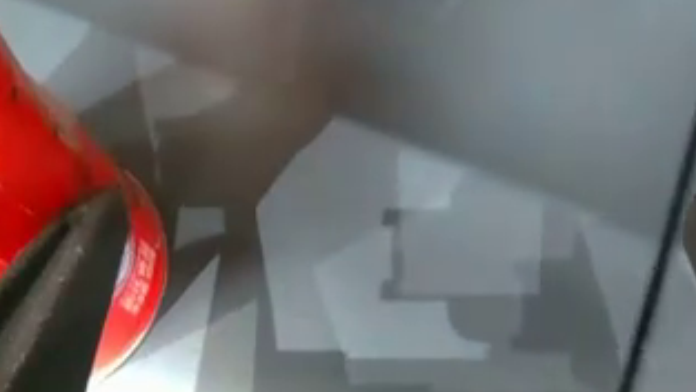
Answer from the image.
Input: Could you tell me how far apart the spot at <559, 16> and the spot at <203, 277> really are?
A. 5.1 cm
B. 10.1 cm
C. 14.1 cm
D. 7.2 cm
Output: C
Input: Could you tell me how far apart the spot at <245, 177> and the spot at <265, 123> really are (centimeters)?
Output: 1.9 cm.
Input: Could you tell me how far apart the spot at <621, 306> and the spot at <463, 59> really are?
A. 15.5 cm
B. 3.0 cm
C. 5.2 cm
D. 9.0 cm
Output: D
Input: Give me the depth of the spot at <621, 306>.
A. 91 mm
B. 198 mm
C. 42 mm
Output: B
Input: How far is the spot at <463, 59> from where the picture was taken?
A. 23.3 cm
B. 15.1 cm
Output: A
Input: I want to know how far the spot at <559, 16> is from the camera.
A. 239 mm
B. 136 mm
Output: A
